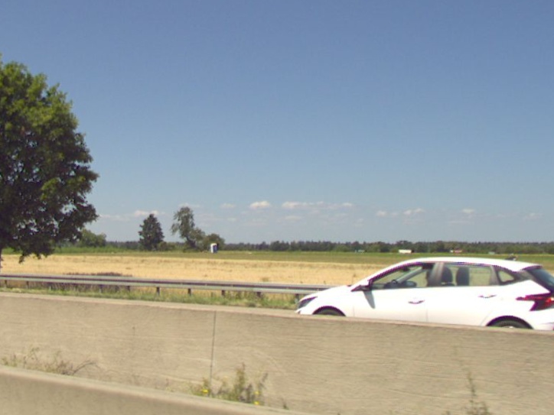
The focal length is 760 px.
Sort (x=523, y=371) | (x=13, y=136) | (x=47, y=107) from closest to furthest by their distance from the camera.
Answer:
(x=523, y=371)
(x=13, y=136)
(x=47, y=107)

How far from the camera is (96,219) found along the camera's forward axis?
39.3 m

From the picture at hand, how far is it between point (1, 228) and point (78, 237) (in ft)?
12.3

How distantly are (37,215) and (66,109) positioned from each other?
753cm

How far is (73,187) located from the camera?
35.0 meters

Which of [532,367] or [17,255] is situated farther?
[17,255]

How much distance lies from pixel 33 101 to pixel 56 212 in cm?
532

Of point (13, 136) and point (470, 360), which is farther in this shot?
point (13, 136)

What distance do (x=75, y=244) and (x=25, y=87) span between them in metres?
7.88

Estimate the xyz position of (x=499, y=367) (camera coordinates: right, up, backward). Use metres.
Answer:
(1.19, -0.87, -4.63)

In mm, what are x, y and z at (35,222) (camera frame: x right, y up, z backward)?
(-11869, -646, -36345)

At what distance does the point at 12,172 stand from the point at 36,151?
2.06m

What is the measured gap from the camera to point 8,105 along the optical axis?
33.7 m

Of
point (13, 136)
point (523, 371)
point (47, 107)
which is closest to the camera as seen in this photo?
point (523, 371)

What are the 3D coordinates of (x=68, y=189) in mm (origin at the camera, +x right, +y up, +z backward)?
(-9748, 843, -34828)

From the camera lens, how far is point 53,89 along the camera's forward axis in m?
36.6

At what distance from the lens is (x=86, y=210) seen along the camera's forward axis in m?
38.2

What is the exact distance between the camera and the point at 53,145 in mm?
35985

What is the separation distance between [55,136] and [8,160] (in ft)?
10.0

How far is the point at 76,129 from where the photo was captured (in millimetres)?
37625

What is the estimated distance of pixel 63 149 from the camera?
124ft

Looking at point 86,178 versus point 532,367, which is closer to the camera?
point 532,367

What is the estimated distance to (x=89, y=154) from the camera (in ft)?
122
